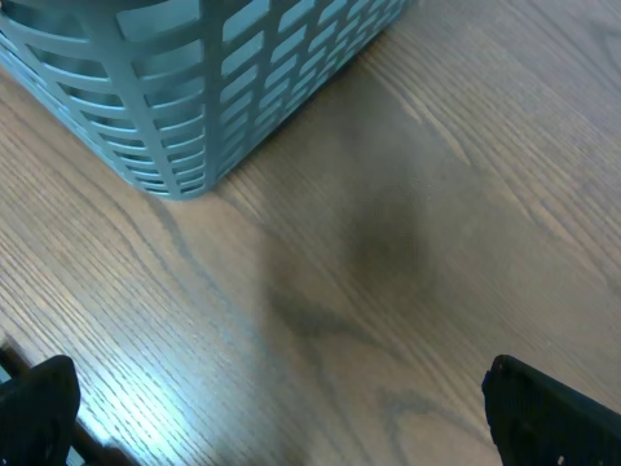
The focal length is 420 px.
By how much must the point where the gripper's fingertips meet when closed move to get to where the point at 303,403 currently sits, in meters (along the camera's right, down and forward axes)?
(0.002, 0.096, 0.225)

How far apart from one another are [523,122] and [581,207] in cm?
9.9

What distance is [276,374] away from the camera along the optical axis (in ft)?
1.056

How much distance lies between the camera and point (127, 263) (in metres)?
0.324

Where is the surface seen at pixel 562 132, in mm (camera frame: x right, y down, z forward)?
(250, -100, 436)

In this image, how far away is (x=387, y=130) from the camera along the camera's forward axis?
1.315 ft

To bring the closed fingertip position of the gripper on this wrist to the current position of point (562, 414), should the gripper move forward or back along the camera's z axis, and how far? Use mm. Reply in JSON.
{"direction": "back", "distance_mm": 21}

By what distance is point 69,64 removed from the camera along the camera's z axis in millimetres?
145

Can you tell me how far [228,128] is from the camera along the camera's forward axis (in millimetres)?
240

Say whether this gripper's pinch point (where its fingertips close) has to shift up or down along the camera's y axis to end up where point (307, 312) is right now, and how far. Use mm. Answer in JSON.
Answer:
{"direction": "down", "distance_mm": 30}

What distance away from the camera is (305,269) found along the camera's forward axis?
1.146 feet

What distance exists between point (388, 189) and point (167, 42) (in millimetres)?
275

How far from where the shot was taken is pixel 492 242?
0.387 metres

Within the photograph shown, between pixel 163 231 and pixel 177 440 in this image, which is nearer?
pixel 177 440

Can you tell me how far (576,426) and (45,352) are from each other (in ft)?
1.093

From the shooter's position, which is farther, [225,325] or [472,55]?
[472,55]

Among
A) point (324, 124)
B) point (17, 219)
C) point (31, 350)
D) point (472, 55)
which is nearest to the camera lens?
point (31, 350)

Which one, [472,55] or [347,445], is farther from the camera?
[472,55]

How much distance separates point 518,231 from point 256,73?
0.297 metres

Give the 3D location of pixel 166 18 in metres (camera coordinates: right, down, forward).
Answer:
(-0.048, -0.071, 0.136)

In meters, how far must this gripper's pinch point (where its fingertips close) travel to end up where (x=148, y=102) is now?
0.129

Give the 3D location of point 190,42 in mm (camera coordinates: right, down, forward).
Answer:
(-42, -66, 142)

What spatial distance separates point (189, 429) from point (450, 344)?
0.217m

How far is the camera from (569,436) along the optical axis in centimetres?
7.1

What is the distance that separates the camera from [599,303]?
389 millimetres

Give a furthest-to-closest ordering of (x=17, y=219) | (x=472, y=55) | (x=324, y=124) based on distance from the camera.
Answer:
1. (x=472, y=55)
2. (x=324, y=124)
3. (x=17, y=219)

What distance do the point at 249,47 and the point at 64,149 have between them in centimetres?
24.2
